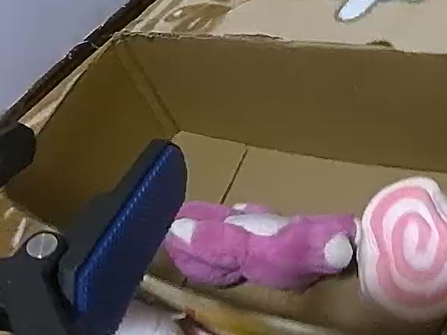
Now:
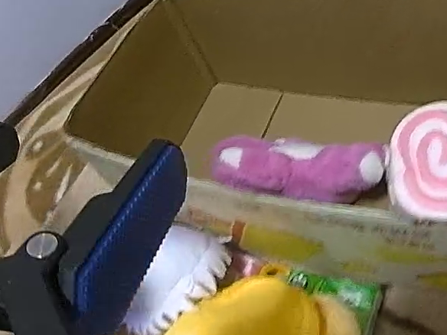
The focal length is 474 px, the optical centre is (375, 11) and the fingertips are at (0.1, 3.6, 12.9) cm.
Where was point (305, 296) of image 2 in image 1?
out of view
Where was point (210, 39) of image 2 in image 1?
[169, 86]
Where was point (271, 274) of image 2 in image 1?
out of view
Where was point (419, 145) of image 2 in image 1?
[394, 227]
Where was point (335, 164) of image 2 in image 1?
[298, 244]
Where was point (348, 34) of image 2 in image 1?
[318, 94]
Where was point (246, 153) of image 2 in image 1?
[199, 226]
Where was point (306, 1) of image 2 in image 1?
[274, 53]
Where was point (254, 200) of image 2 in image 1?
[204, 290]
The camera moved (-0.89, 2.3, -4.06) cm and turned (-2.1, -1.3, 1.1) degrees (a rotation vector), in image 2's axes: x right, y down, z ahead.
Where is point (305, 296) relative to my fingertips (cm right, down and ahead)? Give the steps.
Match in image 1: out of view, so can't triangulate
Depth by eye ≈ 19.5 cm
Right of the camera ≈ -3.4 cm
Down from the camera ≈ 13.7 cm
Offset = (right, down, depth) - fingertips = (-3.4, 13.7, 19.5) - (0.1, 3.6, 12.9) = (-3.5, 10.1, 6.6) cm
Would closing now pinch that exact spot? no
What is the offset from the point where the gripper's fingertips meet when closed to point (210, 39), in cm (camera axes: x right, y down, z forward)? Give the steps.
Match in image 1: (169, 86)
Lens distortion: too large to triangulate
Depth by eye ≈ 36.3 cm
Right of the camera ≈ -13.2 cm
Down from the camera ≈ 2.2 cm
Offset = (right, down, depth) - fingertips = (-13.2, 2.2, 36.3) - (0.1, 3.6, 12.9) = (-13.3, -1.4, 23.4) cm
Would closing now pinch that exact spot? no
